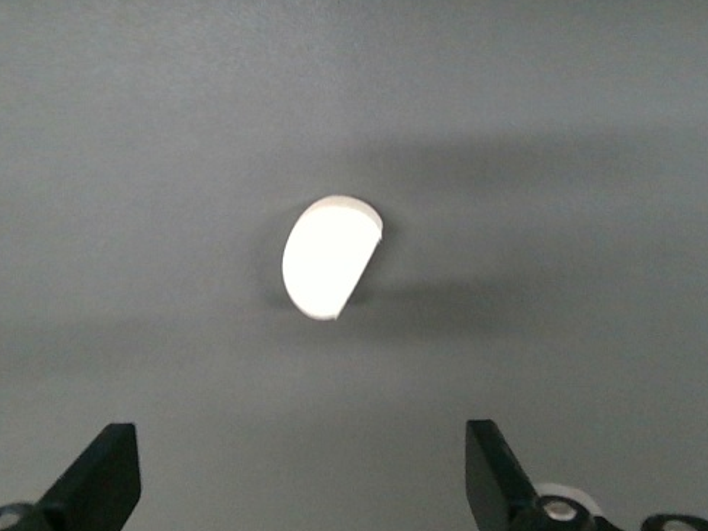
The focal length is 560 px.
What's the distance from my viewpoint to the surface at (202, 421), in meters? In this image, the depth of the surface at (202, 421) is roughly 0.357 m.
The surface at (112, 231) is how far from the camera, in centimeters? The distance from the camera to the surface at (112, 231) is 31.7 cm.
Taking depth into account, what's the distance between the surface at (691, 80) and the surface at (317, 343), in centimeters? In the real scene, the surface at (691, 80) and the surface at (317, 343) are separated by 25.4 cm, point to point.
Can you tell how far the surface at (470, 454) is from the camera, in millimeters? The z-distance from the camera to the surface at (470, 454) is 147 mm.
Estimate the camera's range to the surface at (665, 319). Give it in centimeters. The range from the camera to the surface at (665, 319) is 34.3 cm.
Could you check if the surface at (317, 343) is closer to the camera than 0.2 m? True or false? False
